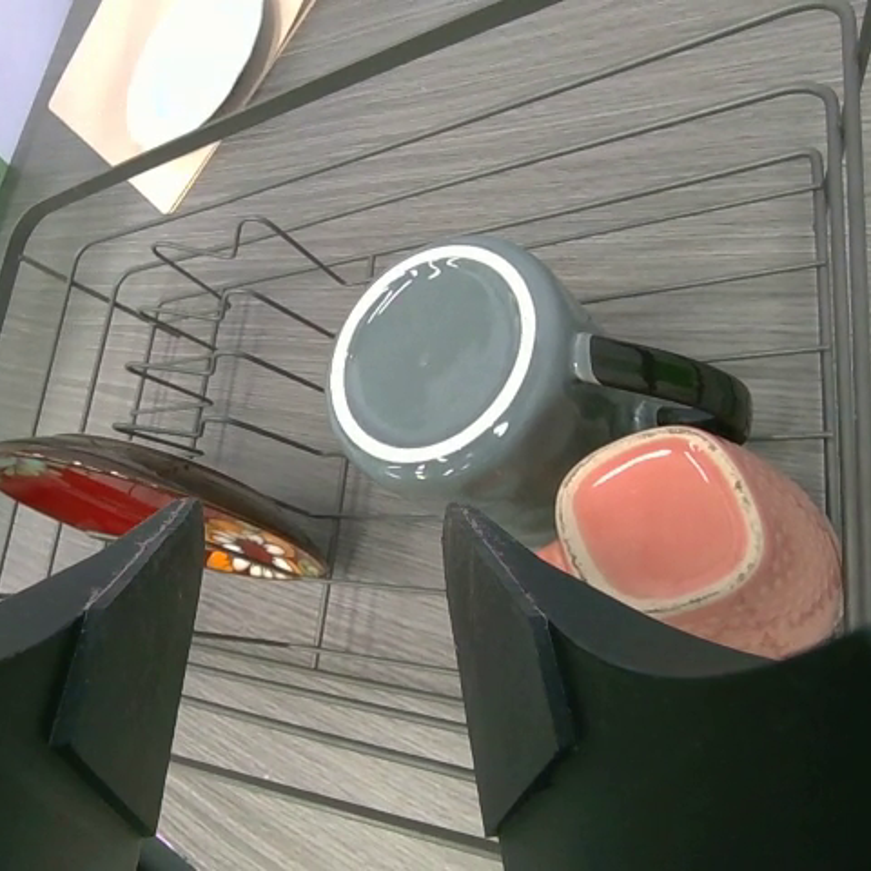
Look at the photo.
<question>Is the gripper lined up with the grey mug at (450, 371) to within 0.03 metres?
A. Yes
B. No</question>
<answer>B</answer>
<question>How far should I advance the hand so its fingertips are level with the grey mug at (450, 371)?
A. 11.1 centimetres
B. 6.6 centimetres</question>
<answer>B</answer>
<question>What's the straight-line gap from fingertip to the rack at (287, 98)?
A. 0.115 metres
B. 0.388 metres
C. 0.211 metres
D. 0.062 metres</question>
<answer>C</answer>
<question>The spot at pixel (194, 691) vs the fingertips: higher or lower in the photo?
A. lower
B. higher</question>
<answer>A</answer>
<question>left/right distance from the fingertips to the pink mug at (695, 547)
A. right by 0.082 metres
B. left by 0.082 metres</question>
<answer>A</answer>
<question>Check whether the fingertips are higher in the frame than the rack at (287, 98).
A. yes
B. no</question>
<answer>B</answer>
